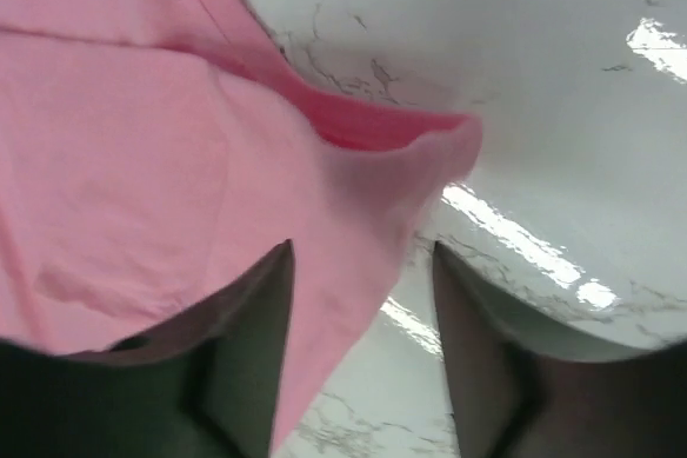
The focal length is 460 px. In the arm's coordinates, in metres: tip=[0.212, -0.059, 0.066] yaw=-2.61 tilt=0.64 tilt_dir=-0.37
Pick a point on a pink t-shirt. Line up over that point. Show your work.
Pink t-shirt: pixel (164, 148)
Where the gripper would land: (405, 208)
Offset right in the image ≈ -0.139 m
Offset up in the image ≈ 0.005 m
Image right, in the arm's axes = (cos(yaw), sin(yaw)) = (cos(-2.61), sin(-2.61)) = (-0.862, -0.507)
Image up, in the arm's axes = (-sin(yaw), cos(yaw)) = (0.507, -0.862)
Move = offset right * image right + offset up * image up = -0.139 * (-0.862, -0.507) + 0.005 * (0.507, -0.862) = (0.122, 0.066) m
Goal = tip + move = (0.212, -0.059) + (0.122, 0.066) = (0.334, 0.007) m
Distance to move = sqrt(0.122^2 + 0.066^2) = 0.139 m
Lined up before moving (within 0.02 m)? 0.139 >= 0.02, so no
